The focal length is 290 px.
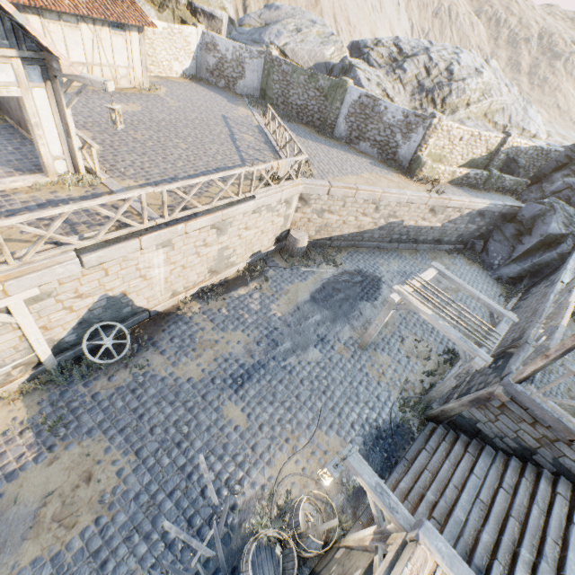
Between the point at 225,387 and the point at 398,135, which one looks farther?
the point at 398,135

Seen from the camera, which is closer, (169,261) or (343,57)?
(169,261)

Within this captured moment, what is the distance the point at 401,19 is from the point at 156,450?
301ft

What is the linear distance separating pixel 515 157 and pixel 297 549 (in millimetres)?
24352

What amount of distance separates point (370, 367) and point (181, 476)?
22.5 feet

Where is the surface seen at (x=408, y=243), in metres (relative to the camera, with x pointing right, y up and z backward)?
(7.36, 2.65, -17.50)

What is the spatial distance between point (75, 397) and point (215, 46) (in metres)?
24.6

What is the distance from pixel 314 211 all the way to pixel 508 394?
400 inches

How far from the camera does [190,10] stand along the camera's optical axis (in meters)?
21.3

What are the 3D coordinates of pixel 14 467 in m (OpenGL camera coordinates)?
(-5.96, -3.94, -6.28)

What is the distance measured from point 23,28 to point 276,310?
32.2 feet

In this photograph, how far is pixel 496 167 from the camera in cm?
1950

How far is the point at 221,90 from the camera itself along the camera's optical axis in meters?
21.8

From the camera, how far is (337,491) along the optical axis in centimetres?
740

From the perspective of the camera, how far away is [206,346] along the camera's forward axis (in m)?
9.54

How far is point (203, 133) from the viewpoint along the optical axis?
14.3 metres

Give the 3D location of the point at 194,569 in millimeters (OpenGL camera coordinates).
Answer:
(-1884, -5706, -5824)

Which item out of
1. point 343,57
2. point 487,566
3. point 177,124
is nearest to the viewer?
point 487,566

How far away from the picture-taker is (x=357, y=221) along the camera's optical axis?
15.1 m

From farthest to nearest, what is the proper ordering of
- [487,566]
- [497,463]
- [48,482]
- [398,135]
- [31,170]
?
[398,135] → [31,170] → [497,463] → [48,482] → [487,566]

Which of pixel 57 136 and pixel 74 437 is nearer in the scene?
pixel 74 437

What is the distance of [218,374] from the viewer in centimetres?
894

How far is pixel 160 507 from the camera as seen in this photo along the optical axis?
638 cm
